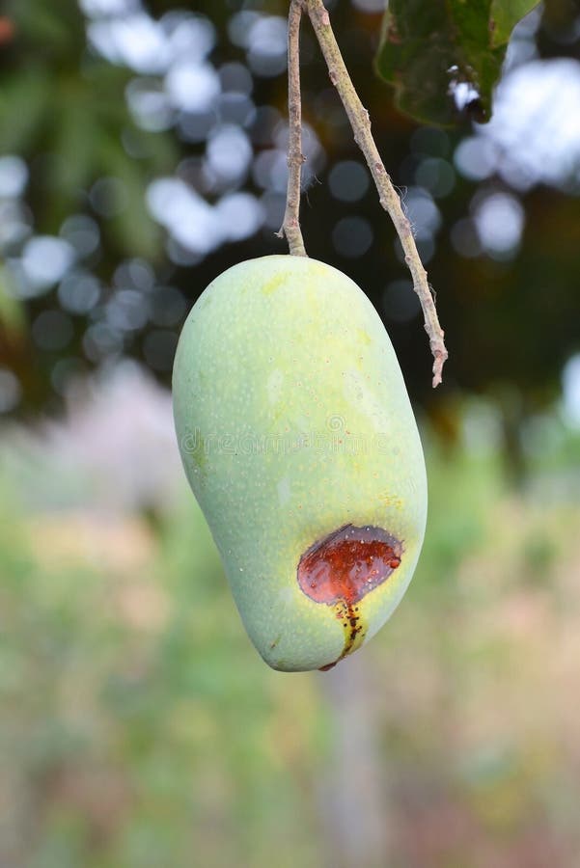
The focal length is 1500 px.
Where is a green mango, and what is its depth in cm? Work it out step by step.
Location: (300, 455)
Opposite edges: (265, 258), (335, 661)
Apparent span = √((335 − 265)² + (661 − 258)²) = 409 px
True span ≈ 11.8 cm
Distance from the camera = focal length × true span / apparent span = 1500 × 11.8 / 409 = 43.3 cm
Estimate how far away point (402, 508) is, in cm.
43.2
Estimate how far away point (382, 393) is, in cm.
43.3
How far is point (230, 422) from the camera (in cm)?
42.7
